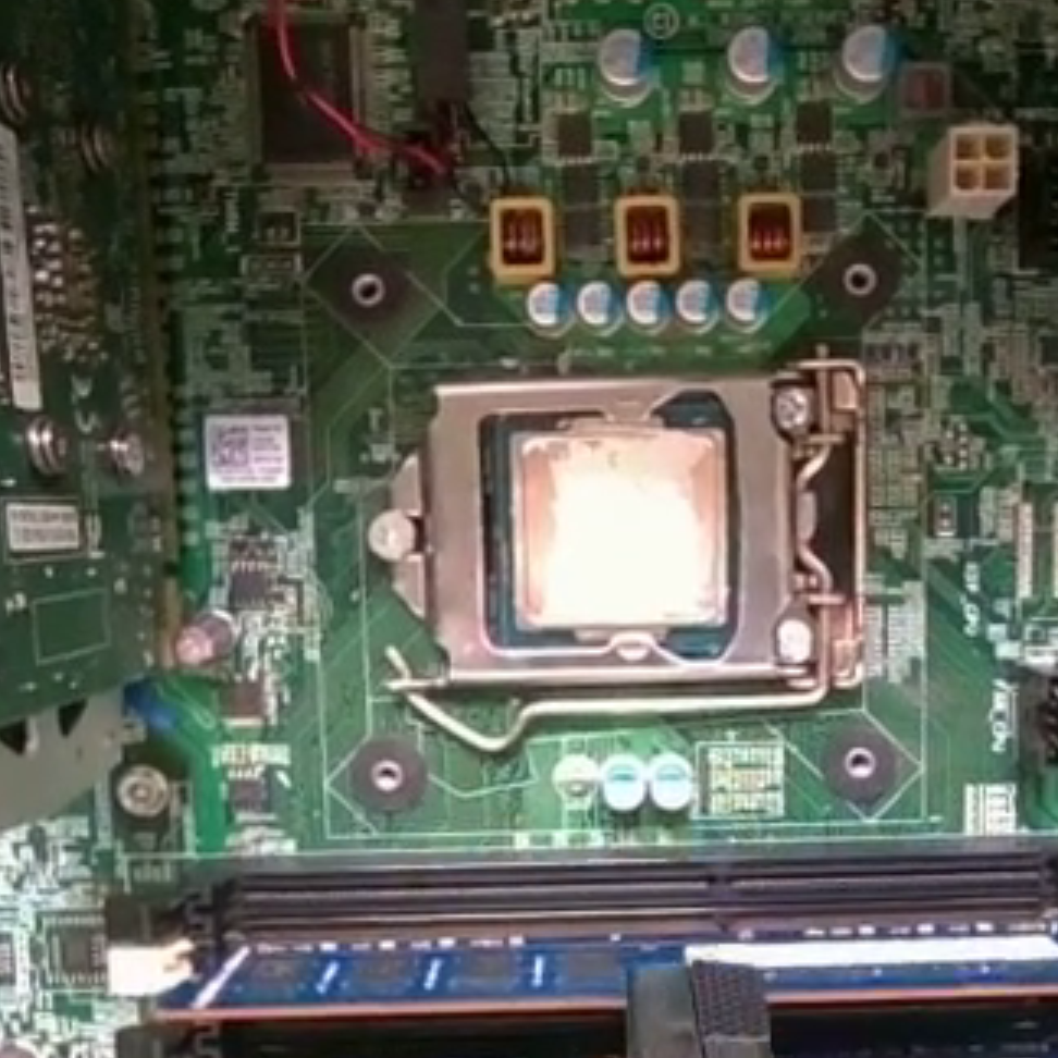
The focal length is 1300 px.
(1) Do you know how wide the square silver processor at pixel 622,501 is (inches)?
Solution: 1.3 inches
(2) What's the depth to the motherboard at pixel 475,386 (inches)?
Solution: Roughly 7.7 inches.
(3) Camera distance of the square silver processor at pixel 622,501 (inches)?
Solution: I'd estimate 7.7 inches.
